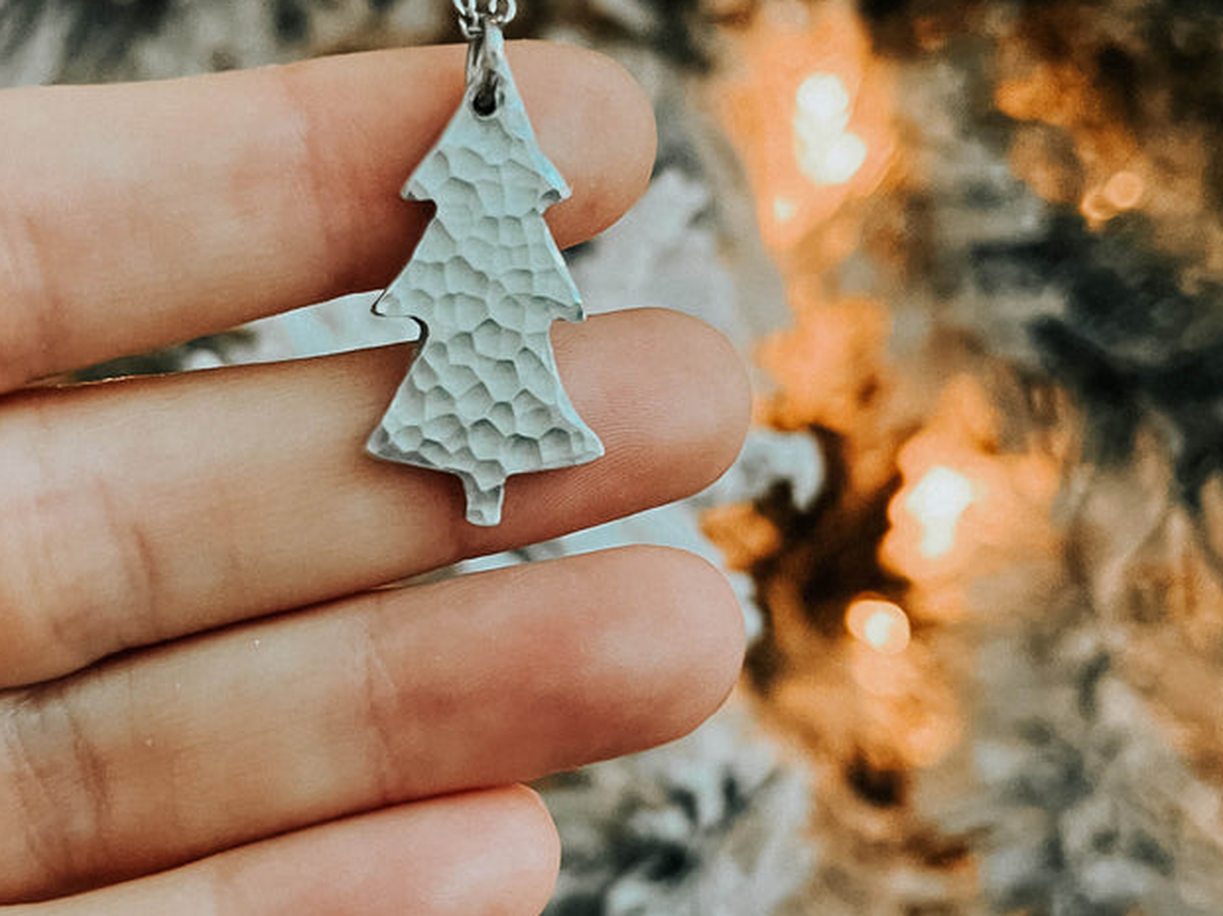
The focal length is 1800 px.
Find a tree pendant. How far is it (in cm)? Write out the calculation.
Position in the image: (485, 302)
Opposite edges: (481, 523), (489, 22)
Size in the image = √((489 − 481)² + (523 − 22)²) = 501 px
True size ≈ 3.5 cm
Depth = focal length × true size ÷ size in the image = 1800 × 3.5 ÷ 501 = 12.6 cm
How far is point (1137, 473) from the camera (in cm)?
13.6
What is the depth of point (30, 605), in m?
0.125
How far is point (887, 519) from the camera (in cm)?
14.0
